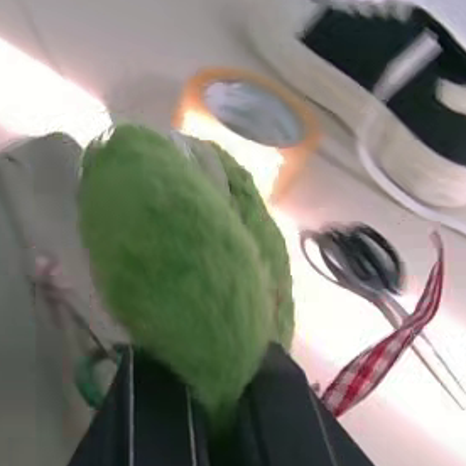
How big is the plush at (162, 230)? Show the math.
Actual span ≈ 3.5 cm
Endpoints: (84, 155), (280, 343)
Span in the image = √((280 − 84)² + (343 − 155)²) = 272 px
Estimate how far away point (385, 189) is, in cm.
54.4
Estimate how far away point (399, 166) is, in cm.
54.6
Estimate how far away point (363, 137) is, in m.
0.560
